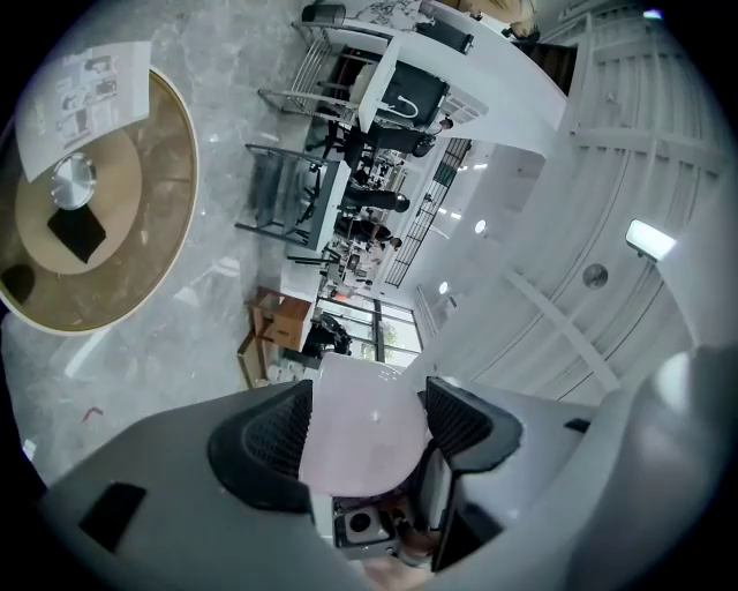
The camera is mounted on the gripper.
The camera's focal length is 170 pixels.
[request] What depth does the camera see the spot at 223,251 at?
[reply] About 1.18 m.
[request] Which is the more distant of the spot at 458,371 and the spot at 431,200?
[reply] Probably the spot at 431,200.
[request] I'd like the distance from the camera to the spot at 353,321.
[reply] I'd estimate 6.76 m.
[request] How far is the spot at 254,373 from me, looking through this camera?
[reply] Roughly 2.37 m.
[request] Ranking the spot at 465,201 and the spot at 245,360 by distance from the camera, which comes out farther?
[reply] It's the spot at 465,201.
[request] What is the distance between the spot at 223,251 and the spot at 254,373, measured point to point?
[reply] roughly 2.12 m
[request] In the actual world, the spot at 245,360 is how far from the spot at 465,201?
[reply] They're about 9.59 m apart.
